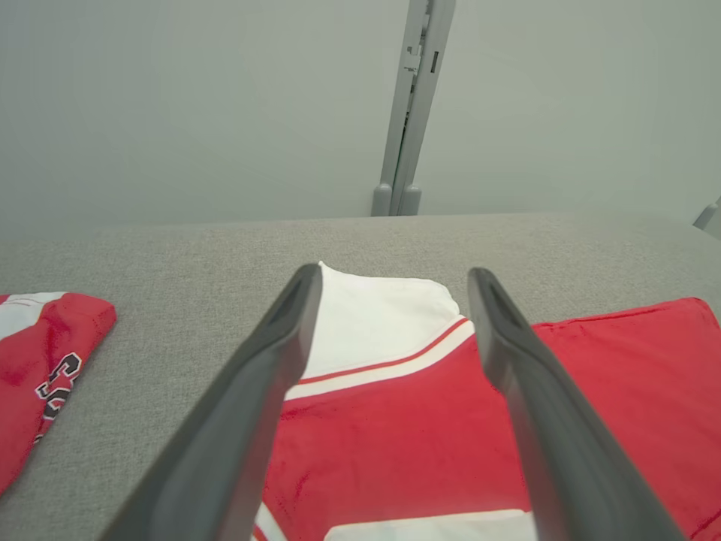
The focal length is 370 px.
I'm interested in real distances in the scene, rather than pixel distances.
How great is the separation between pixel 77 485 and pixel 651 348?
41.6 cm

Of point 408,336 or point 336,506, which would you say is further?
point 408,336

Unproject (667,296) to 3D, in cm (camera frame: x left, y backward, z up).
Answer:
(-33.5, -37.6, -2.9)

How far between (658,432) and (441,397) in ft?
0.528

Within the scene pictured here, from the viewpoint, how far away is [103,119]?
0.579m

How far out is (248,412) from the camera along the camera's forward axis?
68 millimetres

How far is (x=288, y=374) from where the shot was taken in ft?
0.272

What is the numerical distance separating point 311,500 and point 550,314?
253 mm

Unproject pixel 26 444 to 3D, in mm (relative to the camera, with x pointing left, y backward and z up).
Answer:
(174, -194, -91)

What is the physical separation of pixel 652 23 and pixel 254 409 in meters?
0.949

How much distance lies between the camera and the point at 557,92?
69.8 centimetres

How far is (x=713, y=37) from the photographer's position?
0.667m

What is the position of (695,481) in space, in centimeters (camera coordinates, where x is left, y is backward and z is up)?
(-22.2, -22.5, -14.1)

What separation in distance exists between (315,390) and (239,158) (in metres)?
0.550

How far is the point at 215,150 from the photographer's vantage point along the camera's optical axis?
0.651 metres

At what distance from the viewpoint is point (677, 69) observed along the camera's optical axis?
27.57 inches

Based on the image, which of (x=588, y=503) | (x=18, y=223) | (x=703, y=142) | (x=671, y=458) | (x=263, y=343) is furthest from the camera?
(x=703, y=142)

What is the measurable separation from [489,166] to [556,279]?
1.601 feet

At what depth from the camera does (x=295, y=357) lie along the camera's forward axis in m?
0.085

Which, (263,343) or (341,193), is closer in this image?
(263,343)

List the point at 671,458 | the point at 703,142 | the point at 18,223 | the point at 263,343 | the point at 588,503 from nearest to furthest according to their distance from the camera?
the point at 588,503, the point at 263,343, the point at 671,458, the point at 18,223, the point at 703,142

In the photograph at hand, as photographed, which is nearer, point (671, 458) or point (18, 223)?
point (671, 458)

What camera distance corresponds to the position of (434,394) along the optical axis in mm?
248
